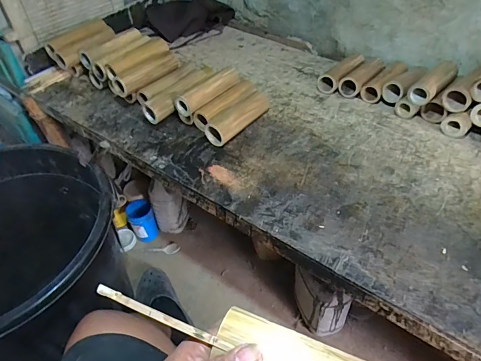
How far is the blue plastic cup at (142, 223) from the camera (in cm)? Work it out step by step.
Edges: (135, 200), (149, 242)
Physical size ~ 15.6 cm
Apparent size = sqrt((149 - 135)**2 + (242 - 200)**2) = 44 px
Focal length ~ 370 px
Depth = focal length * physical size / apparent size = 370 * 15.6 / 44 = 131.2 cm
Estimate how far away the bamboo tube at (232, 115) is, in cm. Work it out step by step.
Edges: (207, 139), (264, 95)
Physical size ~ 17.0 cm
Apparent size = sqrt((264 - 207)**2 + (139 - 95)**2) = 72 px
Depth = focal length * physical size / apparent size = 370 * 17.0 / 72 = 87.4 cm
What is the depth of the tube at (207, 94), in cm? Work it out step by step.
Edges: (177, 110), (238, 72)
Physical size ~ 17.0 cm
Apparent size = sqrt((238 - 177)**2 + (110 - 72)**2) = 72 px
Depth = focal length * physical size / apparent size = 370 * 17.0 / 72 = 87.4 cm
